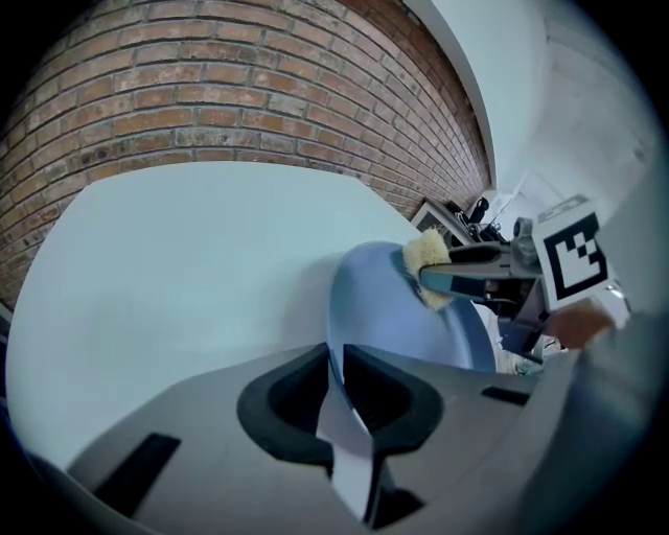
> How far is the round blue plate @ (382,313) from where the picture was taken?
Maybe 16.1 cm.
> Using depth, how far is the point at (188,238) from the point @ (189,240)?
Looks like 0.4 cm.
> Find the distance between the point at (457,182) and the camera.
Close to 116.7 cm.
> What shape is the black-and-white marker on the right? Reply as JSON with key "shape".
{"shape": "square"}
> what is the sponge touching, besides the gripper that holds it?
The sponge is against the blue dish.
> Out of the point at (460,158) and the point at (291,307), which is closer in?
The point at (291,307), I think.
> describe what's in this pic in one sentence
A wrist-camera view of a gripper holding the edge of a blue dish over a white table while another gripper presses a yellowish sponge against it, with a brick wall behind.
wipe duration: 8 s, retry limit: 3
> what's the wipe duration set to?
8 s
